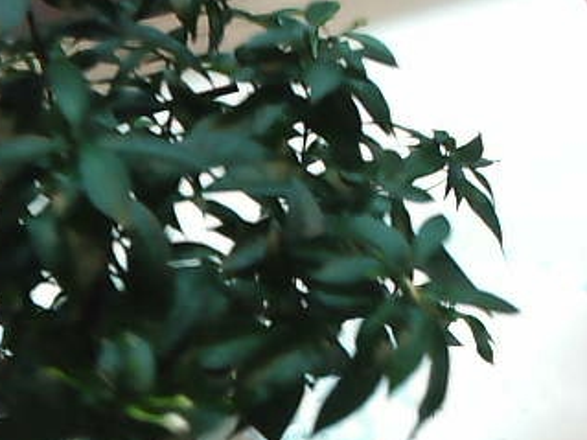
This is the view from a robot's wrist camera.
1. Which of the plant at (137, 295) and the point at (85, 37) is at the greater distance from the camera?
The farther one is the point at (85, 37).
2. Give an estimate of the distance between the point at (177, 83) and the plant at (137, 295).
Best guess: 8.7 cm.
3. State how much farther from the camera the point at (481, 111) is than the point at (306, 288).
Around 46.2 cm deeper.
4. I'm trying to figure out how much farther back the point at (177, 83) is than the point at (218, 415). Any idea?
Approximately 7.4 cm.
